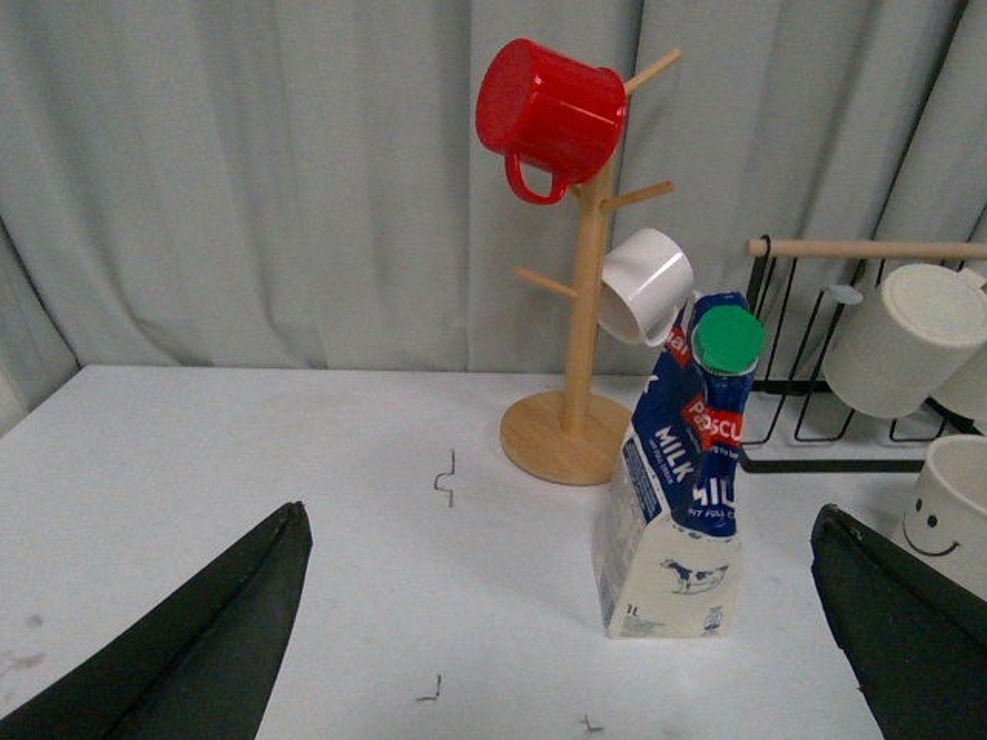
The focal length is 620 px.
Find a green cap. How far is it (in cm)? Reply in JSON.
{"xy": [728, 339], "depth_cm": 28.2}
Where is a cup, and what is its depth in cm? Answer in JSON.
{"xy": [549, 108], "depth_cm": 35.2}
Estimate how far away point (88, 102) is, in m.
0.480
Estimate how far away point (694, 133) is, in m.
0.476
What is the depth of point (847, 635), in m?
0.091
